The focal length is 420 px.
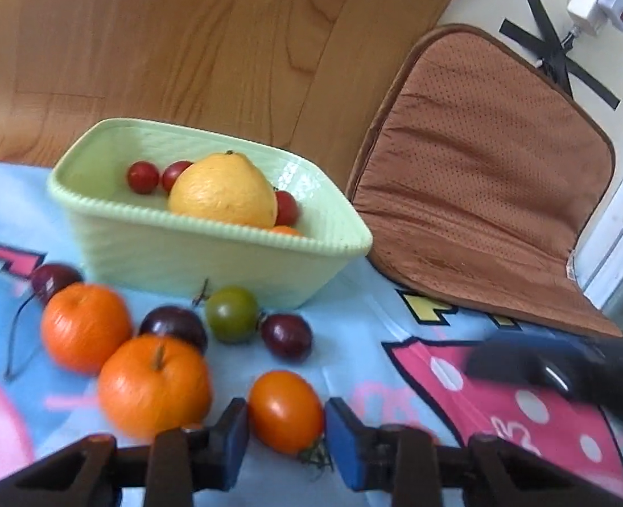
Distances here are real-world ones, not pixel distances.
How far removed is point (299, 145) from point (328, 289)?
7.14 inches

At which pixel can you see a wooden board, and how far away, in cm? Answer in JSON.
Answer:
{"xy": [111, 4], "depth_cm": 27.2}

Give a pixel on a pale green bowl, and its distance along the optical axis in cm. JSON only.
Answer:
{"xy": [180, 254], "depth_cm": 18.8}

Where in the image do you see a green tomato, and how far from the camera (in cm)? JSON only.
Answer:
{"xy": [232, 314], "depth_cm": 18.8}

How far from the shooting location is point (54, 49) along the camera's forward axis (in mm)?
280

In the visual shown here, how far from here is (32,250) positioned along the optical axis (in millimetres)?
200

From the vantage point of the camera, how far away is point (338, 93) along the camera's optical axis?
0.376m

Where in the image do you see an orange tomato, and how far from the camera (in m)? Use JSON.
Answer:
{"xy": [285, 411], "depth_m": 0.138}

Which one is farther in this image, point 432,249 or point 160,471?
point 432,249

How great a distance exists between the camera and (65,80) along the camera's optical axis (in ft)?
0.987

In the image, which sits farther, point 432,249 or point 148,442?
point 432,249

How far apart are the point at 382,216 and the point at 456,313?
138 mm

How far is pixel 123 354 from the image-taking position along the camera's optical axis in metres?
0.132

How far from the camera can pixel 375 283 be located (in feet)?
0.987

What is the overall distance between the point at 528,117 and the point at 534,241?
0.566 feet

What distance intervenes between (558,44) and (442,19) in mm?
154

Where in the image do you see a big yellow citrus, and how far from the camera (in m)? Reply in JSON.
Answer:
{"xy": [224, 191], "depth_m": 0.226}

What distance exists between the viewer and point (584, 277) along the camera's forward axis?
567mm

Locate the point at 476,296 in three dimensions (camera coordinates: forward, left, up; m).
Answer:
(0.321, -0.132, -0.032)

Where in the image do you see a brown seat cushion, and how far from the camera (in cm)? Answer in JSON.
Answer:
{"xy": [482, 175], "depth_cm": 43.6}

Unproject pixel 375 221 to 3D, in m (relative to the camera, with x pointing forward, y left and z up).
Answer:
(0.397, -0.061, 0.030)

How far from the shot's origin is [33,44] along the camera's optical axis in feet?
0.888

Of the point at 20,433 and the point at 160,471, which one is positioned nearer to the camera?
the point at 160,471
